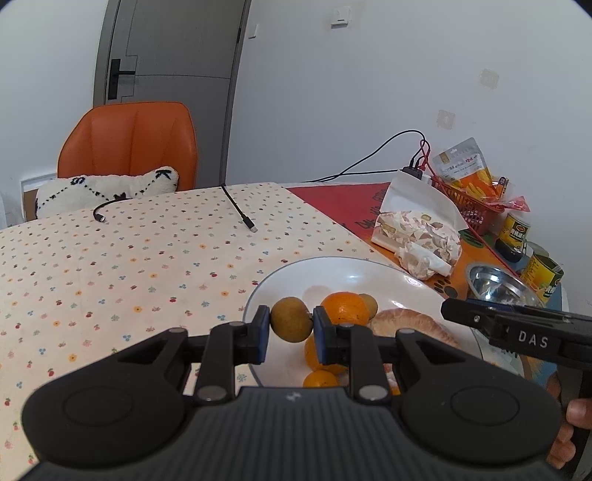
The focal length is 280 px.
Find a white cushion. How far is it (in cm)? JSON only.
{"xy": [122, 187], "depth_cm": 66.1}
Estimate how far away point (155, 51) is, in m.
1.11
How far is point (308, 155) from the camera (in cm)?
117.6
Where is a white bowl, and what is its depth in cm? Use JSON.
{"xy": [309, 279], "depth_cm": 26.7}
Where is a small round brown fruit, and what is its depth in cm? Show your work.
Location: (291, 316)
Endpoints: (280, 299), (301, 341)
Apparent size = √((301 − 280)² + (341 − 299)²) = 47 px
Physical size ≈ 2.6 cm
Distance = focal length × physical size ÷ apparent size = 280 × 2.6 ÷ 47 = 15.5 cm
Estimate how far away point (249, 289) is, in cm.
28.3
